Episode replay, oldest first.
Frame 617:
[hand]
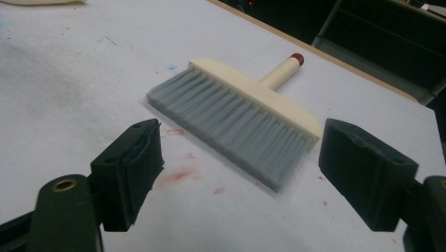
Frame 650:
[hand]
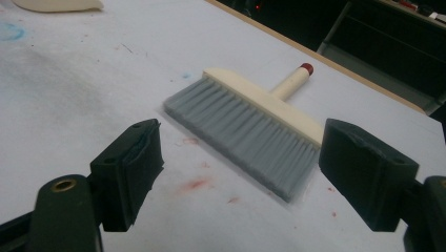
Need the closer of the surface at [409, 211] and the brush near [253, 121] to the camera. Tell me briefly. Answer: Looks like the surface at [409, 211].
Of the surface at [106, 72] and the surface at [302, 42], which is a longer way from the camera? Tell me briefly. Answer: The surface at [302, 42] sits farther back.
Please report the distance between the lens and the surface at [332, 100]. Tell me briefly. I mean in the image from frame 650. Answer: Looks like 34.0 cm.
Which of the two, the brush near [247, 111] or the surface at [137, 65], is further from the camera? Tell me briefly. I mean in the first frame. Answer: The surface at [137, 65] is the farther one.
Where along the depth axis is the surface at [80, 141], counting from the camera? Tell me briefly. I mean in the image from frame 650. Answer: Roughly 17.8 cm.
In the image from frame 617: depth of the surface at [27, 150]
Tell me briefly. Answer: 15.5 cm.
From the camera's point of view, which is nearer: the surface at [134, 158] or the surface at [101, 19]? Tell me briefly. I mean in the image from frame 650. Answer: Pretty sure it's the surface at [134, 158].
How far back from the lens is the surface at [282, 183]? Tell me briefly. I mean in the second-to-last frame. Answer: 18.2 cm.
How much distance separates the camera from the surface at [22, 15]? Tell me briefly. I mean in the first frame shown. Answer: Depth: 27.2 cm.
